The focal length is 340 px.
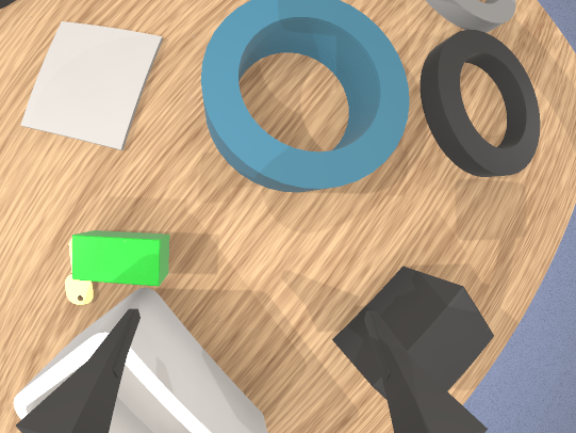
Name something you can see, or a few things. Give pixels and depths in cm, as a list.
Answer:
- block [120, 257]: 16.0 cm
- bin [173, 384]: 13.1 cm
- key [78, 287]: 18.4 cm
- tile [92, 83]: 18.1 cm

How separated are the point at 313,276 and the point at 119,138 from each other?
0.150m

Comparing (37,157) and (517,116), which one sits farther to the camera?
(517,116)

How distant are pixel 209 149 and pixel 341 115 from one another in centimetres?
8.9

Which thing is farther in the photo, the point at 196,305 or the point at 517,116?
the point at 517,116

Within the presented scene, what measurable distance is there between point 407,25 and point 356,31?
0.094 meters

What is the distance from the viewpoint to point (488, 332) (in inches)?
6.64

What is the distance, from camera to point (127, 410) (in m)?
0.189

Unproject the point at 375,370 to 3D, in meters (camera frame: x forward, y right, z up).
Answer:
(0.164, 0.047, -0.080)

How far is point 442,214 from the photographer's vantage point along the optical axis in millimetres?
237

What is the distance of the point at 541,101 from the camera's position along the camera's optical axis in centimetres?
26.2

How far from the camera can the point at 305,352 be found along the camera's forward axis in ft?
0.718

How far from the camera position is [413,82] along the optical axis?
0.755 feet

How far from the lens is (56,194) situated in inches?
7.21

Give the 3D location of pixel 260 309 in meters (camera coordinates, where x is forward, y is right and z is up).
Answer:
(0.212, -0.017, -0.059)

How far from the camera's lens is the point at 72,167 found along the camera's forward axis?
7.28 inches

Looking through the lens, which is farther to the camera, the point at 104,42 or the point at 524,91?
the point at 524,91

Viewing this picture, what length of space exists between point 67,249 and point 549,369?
1929 millimetres
